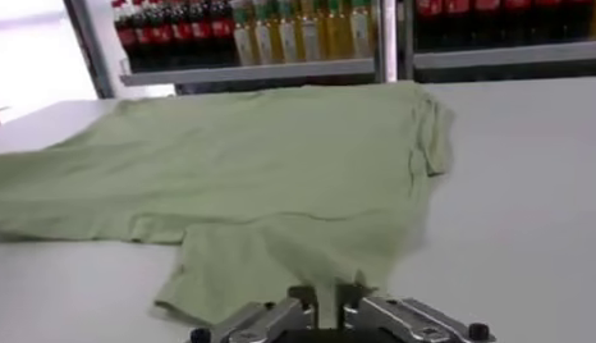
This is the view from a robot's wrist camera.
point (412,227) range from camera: 35.4 cm
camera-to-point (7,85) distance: 259.3 cm
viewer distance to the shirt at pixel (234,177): 47.6 cm
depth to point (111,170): 53.1 cm
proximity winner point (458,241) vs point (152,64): point (458,241)
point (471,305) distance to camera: 26.8 cm
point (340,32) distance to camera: 122.4 cm
